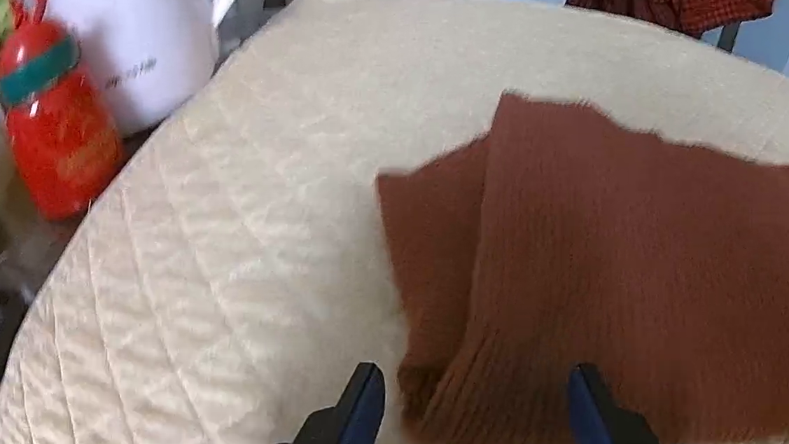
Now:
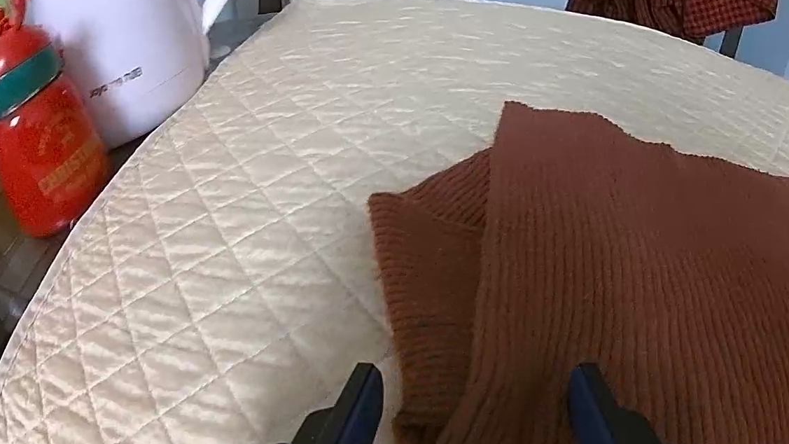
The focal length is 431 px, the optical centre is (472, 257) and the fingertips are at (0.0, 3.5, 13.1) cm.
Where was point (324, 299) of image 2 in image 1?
[335, 266]
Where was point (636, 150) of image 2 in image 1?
[626, 136]
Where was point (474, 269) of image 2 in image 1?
[473, 241]
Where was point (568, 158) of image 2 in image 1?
[561, 143]
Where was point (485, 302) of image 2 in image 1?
[482, 271]
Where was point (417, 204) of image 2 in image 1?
[421, 181]
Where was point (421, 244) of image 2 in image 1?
[425, 218]
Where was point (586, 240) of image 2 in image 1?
[578, 218]
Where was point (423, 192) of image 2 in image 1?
[426, 171]
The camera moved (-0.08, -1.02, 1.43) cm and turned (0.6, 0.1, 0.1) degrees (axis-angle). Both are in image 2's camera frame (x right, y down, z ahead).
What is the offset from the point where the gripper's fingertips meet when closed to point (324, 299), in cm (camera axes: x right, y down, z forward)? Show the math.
Match in image 1: (335, 266)
Lens distortion: small
Without the rotation = (335, 266) rotated by (-0.6, -0.1, -0.1) degrees = (334, 271)
Parallax in y = 271 - 299 = -28 px
Pixels from centre = 271 - 257 = 14 px
Depth = (focal length * move down - pixels from centre * move ahead) / parallax = (431 * (-1.02) - 14 * 1.43) / (-28) = (-439.62 - 20.02) / (-28) = -459.64 / (-28) = 16.4 cm
Right of the camera ≈ -5.9 cm
Down from the camera ≈ 1.6 cm
From the fingertips = (right, down, depth) - fingertips = (-5.9, 1.6, 16.4) - (0.0, 3.5, 13.1) = (-5.9, -1.9, 3.3) cm
Would closing now pinch that exact spot? no
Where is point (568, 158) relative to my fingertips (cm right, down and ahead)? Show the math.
Match in image 1: (561, 143)
Lens distortion: too large to triangulate
Estimated depth ≈ 20.1 cm
Right of the camera ≈ 4.6 cm
Down from the camera ≈ -4.8 cm
From the fingertips = (right, down, depth) - fingertips = (4.6, -4.8, 20.1) - (0.0, 3.5, 13.1) = (4.6, -8.3, 7.0) cm
Would closing now pinch that exact spot? no
